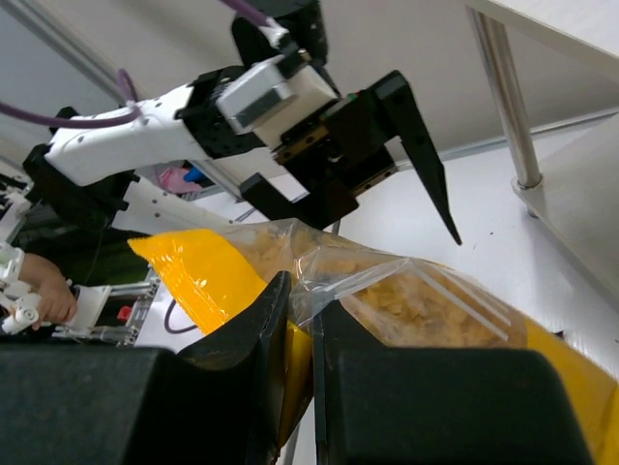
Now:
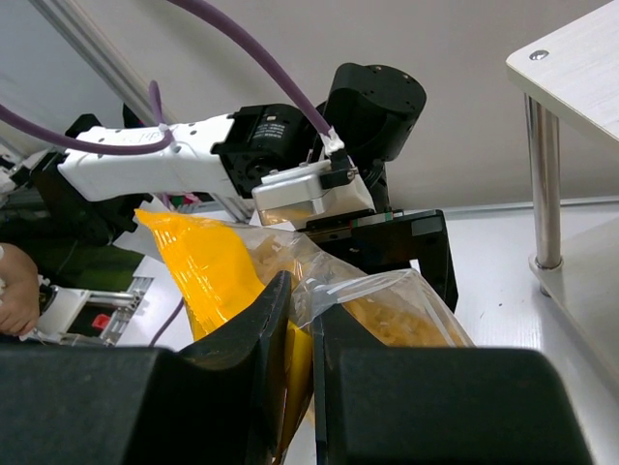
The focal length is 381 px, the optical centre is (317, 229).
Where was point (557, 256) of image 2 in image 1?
[536, 173]
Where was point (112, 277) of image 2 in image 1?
[135, 279]
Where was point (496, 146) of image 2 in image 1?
[472, 81]
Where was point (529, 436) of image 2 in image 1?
on the gripper
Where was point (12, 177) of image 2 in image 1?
[26, 197]
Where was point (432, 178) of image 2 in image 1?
hidden
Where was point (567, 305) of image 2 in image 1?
[550, 219]
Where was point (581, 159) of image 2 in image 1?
[559, 79]
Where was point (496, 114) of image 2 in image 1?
[466, 47]
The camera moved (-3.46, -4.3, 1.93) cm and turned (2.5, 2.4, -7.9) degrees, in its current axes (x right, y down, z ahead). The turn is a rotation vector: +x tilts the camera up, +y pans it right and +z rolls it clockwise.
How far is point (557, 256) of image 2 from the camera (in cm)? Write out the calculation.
Match in image 1: (536, 173)
Lens distortion: small
Corrected for the turn = (536, 173) rotated by (-2.5, -2.4, 7.9) degrees = (519, 220)
Disparity in x = 519 − 557 = -38 px
Pixels from centre = 519 − 317 = 202 px
Depth = (focal length × move right − pixels from centre × move ahead) / disparity = (381 × (-3.46) − 202 × 1.93) / (-38) = (-1318.26 − 389.86) / (-38) = -1708.12 / (-38) = 45.0 cm
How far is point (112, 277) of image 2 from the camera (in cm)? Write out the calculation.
Match in image 1: (135, 279)
Lens distortion: small
Corrected for the turn = (135, 279) rotated by (-2.5, -2.4, 7.9) degrees = (107, 270)
Disparity in y = 270 − 277 = -7 px, too small to triangulate
Estimated depth ≈ 256.6 cm
